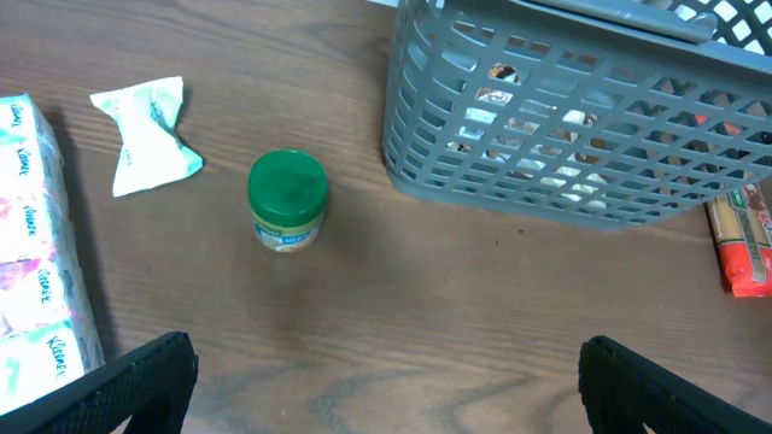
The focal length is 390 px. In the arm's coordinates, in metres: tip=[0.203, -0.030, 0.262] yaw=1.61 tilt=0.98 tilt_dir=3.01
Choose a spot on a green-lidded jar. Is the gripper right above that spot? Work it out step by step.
Green-lidded jar: pixel (287, 179)
Spot straight below the gripper: (306, 411)
Error right in the image ≈ -0.039 m
Error up in the image ≈ 0.172 m
Image right, in the arm's axes = (cos(yaw), sin(yaw)) = (cos(1.61), sin(1.61)) = (-0.039, 0.999)
Image up, in the arm's axes = (-sin(yaw), cos(yaw)) = (-0.999, -0.039)
Move = error right · image right + error up · image up = -0.039 · (-0.039, 0.999) + 0.172 · (-0.999, -0.039) = (-0.170, -0.046) m
Goal = tip + move = (0.203, -0.030) + (-0.170, -0.046) = (0.033, -0.076) m
Length of the move = √((-0.170)² + (-0.046)²) = 0.176 m
Lined up (within 0.02 m)? 0.176 ≥ 0.02, so no
